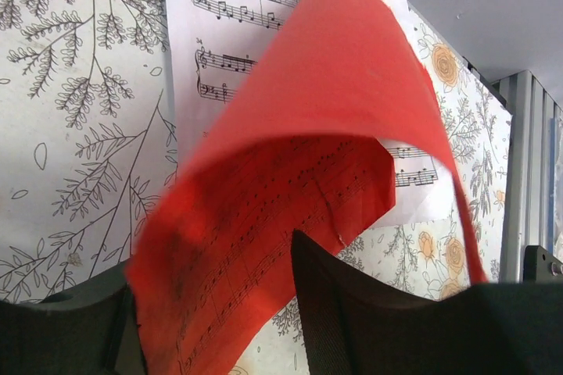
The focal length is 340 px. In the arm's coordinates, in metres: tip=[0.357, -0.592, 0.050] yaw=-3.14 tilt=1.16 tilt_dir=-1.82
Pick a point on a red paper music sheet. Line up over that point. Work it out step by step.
Red paper music sheet: at (288, 168)
Where the gripper would land: (220, 235)
Offset right in the picture ≈ 0.039 m
Offset up in the picture ≈ 0.039 m
Picture right, in the arm's axes = (cos(yaw), sin(yaw)) = (cos(-3.14), sin(-3.14)) = (-1.000, -0.002)
Picture up, in the arm's axes = (-sin(yaw), cos(yaw)) = (0.002, -1.000)
Move = offset right × picture right + offset up × picture up = 0.039 × (-1.000, -0.002) + 0.039 × (0.002, -1.000) = (-0.039, -0.039) m
Goal = tip + move = (0.357, -0.592) + (-0.039, -0.039) = (0.318, -0.631) m
Distance to move = √((-0.039)² + (-0.039)²) = 0.055 m
Already lined up (within 0.02 m)? 0.055 ≥ 0.02, so no
